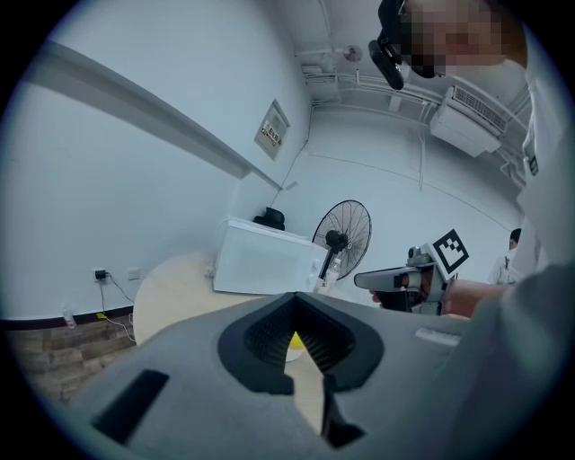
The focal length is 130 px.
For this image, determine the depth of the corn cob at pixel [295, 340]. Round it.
31 centimetres.
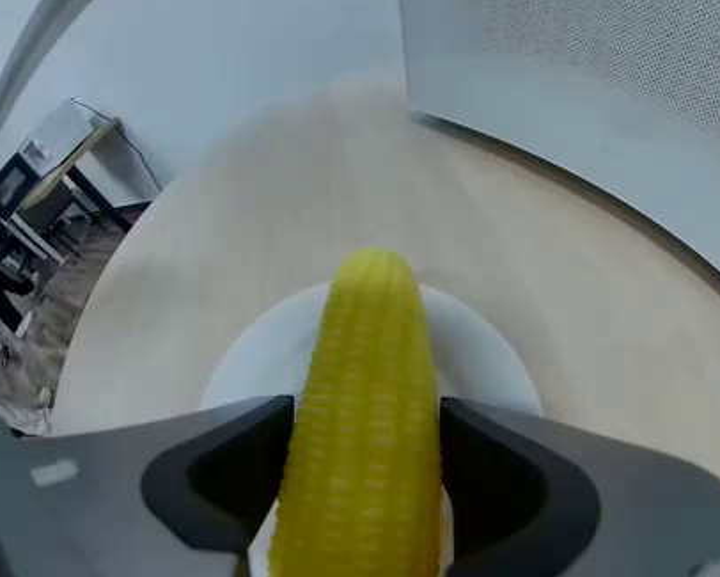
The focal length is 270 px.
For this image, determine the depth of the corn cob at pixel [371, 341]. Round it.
10 centimetres.
